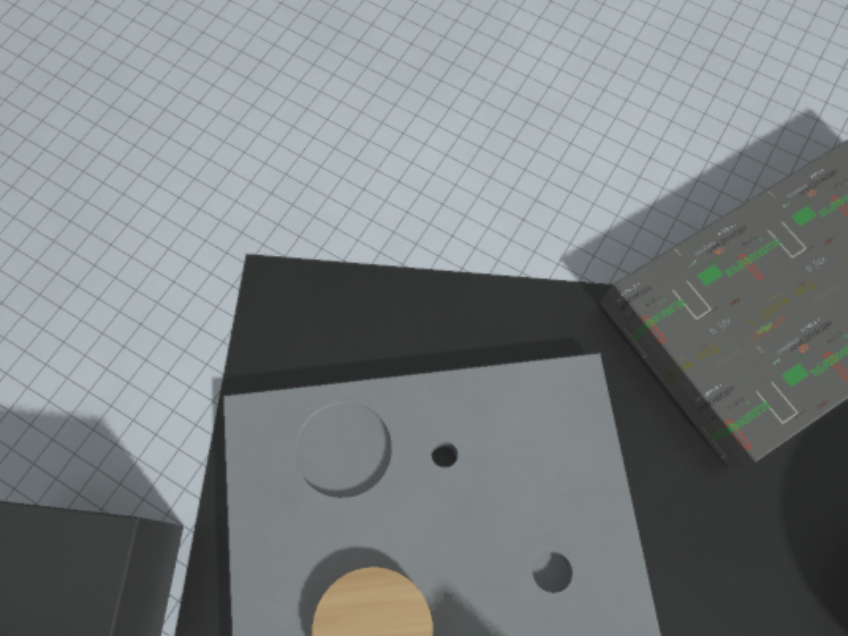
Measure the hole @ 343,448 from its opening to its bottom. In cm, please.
0.4
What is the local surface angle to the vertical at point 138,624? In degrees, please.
0
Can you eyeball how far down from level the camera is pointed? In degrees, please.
68
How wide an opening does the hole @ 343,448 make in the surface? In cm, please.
4.3
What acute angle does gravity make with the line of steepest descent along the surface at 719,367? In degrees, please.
90
